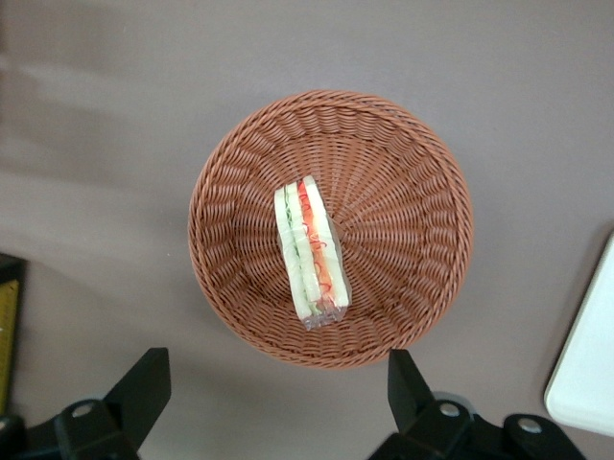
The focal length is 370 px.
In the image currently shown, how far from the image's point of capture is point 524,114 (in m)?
0.41

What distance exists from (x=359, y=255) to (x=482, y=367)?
0.22 m

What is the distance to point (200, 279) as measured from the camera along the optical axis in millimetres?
399

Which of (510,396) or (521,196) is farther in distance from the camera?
(510,396)

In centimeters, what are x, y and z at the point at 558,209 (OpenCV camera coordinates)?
(28.7, -3.0, 42.6)

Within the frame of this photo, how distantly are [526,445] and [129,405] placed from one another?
11.1cm

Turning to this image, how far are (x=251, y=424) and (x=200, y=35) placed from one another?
47.9 centimetres

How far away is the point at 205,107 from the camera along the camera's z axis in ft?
1.37

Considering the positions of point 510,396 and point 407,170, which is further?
point 510,396

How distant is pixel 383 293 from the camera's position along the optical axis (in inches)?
17.21

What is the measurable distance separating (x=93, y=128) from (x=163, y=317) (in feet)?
0.79

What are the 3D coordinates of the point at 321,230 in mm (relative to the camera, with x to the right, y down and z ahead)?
(12, -4, 357)

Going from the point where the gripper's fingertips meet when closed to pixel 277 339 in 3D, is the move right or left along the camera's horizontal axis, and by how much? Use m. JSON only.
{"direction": "left", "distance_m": 0.024}

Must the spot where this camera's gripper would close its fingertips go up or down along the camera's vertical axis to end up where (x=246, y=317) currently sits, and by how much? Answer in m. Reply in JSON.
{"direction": "down", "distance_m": 0.040}

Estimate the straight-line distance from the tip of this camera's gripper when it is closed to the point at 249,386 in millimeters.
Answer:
355

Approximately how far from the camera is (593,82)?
0.40 m

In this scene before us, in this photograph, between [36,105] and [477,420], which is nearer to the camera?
[477,420]

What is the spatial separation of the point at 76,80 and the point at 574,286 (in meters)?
0.63

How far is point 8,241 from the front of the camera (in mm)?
456

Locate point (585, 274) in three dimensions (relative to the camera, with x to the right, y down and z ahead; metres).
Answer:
(0.328, 0.047, 0.438)

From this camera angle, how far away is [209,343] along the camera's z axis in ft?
1.55

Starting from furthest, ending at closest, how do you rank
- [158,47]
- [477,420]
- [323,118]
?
[158,47], [323,118], [477,420]

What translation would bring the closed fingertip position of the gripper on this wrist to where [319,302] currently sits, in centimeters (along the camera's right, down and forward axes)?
(2.1, 0.6, 16.0)

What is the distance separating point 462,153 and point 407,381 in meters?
0.36

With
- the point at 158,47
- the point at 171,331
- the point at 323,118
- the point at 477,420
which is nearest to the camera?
the point at 477,420

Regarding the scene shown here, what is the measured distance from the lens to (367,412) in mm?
482

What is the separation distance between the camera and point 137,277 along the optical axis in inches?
18.07
